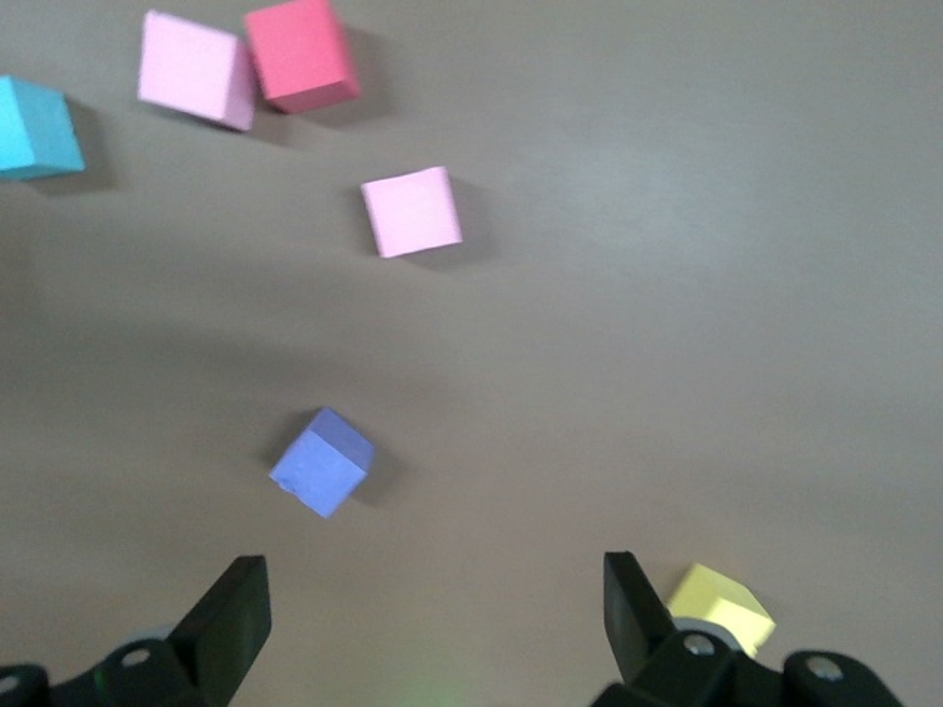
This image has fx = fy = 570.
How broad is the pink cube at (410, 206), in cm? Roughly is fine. 6 cm, roughly.
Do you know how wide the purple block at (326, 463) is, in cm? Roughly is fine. Best guess: 6 cm.
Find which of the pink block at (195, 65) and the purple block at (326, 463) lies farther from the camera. The purple block lies farther out.
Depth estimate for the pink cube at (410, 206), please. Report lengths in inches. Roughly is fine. Roughly 17 in.
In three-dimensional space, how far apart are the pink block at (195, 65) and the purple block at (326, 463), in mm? About 323 mm, straight-line.
